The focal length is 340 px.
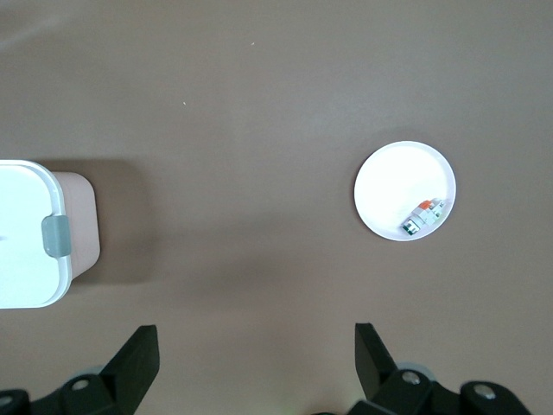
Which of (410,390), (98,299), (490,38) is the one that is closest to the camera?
(410,390)

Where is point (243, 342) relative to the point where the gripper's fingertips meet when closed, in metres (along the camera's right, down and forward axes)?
(-0.062, 0.218, 0.528)

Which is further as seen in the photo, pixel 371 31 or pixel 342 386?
pixel 342 386

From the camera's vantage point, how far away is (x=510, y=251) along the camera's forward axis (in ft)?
2.091

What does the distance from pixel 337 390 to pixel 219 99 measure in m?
0.634

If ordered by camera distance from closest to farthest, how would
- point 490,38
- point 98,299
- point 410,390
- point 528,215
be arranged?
point 410,390
point 490,38
point 528,215
point 98,299

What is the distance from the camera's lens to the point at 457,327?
0.664 m

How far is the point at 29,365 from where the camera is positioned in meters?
0.725

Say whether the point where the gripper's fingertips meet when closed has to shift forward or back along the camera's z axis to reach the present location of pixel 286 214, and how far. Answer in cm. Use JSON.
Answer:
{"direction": "forward", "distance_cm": 48.5}

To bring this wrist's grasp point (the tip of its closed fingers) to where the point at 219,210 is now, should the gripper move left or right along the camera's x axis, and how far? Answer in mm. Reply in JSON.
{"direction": "left", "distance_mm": 105}

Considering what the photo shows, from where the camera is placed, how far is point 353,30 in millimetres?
596

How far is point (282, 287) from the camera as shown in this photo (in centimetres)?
67.0

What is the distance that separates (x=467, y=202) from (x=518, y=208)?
95 millimetres

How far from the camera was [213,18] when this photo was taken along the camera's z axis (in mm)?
605

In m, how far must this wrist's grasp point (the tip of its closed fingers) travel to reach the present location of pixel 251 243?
0.499

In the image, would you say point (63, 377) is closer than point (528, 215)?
No

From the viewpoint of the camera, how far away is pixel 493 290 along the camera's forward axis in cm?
65.0

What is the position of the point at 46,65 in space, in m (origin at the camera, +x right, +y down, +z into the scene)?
(-0.443, -0.274, 0.632)

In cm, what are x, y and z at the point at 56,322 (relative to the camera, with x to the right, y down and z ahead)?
(-47.4, 24.2, 70.8)

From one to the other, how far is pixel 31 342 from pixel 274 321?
0.531 meters

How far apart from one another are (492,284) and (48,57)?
0.960 meters

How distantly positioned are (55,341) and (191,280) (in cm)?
33.8

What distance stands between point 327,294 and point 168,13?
612mm

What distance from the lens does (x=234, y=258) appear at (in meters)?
0.667

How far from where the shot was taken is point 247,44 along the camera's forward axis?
608mm

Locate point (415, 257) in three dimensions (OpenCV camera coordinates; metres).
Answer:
(0.266, 0.094, 0.648)

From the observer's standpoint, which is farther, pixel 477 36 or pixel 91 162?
pixel 91 162
